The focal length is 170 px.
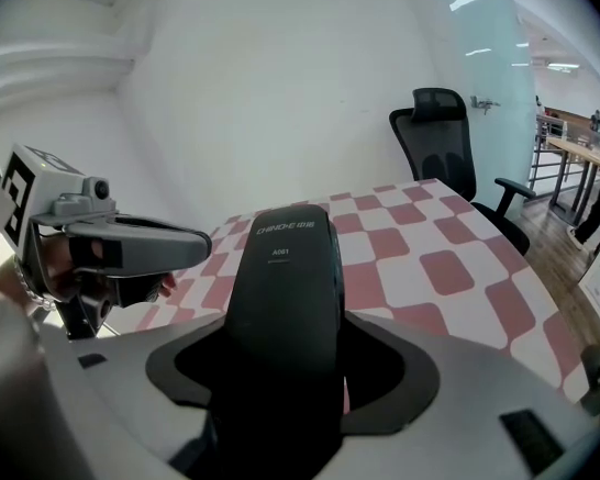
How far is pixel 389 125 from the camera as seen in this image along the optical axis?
0.779m

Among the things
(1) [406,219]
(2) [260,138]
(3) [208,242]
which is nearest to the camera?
(3) [208,242]

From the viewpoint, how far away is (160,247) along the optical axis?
0.285 ft

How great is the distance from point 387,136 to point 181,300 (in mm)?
1191

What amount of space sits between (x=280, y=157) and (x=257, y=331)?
1.043 meters

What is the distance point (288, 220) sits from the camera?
0.109m

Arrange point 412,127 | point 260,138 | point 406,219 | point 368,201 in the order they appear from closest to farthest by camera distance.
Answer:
point 406,219 → point 368,201 → point 412,127 → point 260,138

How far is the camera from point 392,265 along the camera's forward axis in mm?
258

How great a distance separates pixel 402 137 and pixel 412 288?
86.5 cm

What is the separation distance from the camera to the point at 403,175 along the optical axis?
0.929 metres

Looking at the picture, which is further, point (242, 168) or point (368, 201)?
point (242, 168)

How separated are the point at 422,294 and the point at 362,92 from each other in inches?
40.12

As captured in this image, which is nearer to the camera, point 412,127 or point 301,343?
point 301,343

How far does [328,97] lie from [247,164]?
0.634 meters

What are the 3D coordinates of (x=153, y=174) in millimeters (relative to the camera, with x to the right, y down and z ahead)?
(-1242, -552, 1045)

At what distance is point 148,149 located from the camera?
35.89 inches

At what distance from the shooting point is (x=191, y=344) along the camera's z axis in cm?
5.9

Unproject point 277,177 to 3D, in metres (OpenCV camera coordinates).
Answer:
(-0.145, -0.410, 1.032)

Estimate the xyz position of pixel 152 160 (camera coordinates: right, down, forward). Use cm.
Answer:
(-119.9, -63.7, 97.1)

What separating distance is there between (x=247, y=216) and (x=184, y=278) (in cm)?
30.7

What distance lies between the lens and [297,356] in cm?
6.6

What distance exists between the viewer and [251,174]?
102.9 centimetres

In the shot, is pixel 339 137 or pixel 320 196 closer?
pixel 339 137
